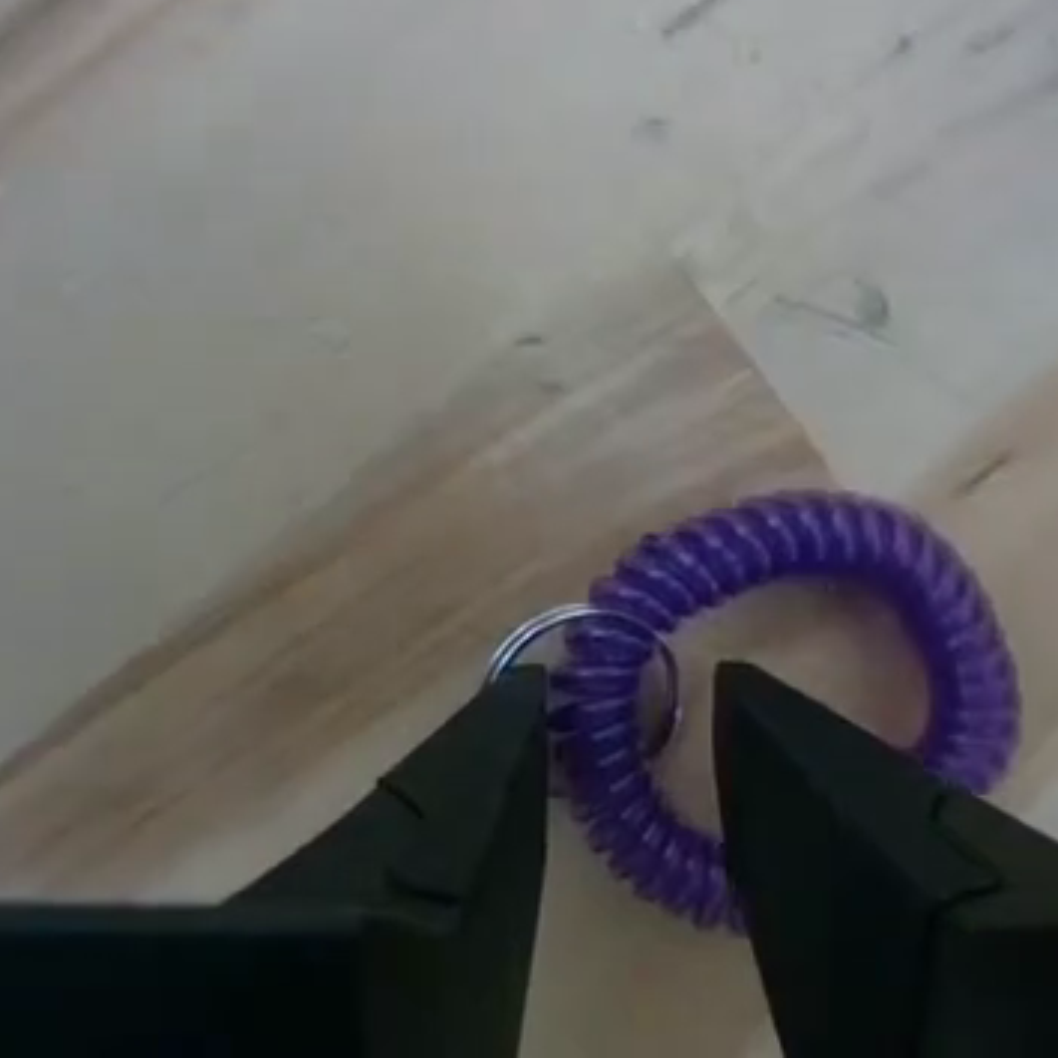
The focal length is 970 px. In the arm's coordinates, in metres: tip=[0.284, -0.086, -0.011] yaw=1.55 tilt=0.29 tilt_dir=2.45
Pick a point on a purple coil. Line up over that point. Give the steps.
Purple coil: pixel (829, 536)
Spot straight below the gripper: (638, 697)
Gap right in the image ≈ 0.021 m
Gap up in the image ≈ 0.018 m
Image right, in the arm's axes = (cos(yaw), sin(yaw)) = (cos(1.55), sin(1.55)) = (0.021, 1.000)
Image up, in the arm's axes = (-sin(yaw), cos(yaw)) = (-1.000, 0.021)
Move = gap right × image right + gap up × image up = 0.021 × (0.021, 1.000) + 0.018 × (-1.000, 0.021) = (-0.018, 0.021) m
Goal = tip + move = (0.284, -0.086) + (-0.018, 0.021) = (0.266, -0.065) m
Length of the move = √((-0.018)² + 0.021²) = 0.028 m
Lined up to begin with (within 0.02 m)? 0.028 ≥ 0.02, so no
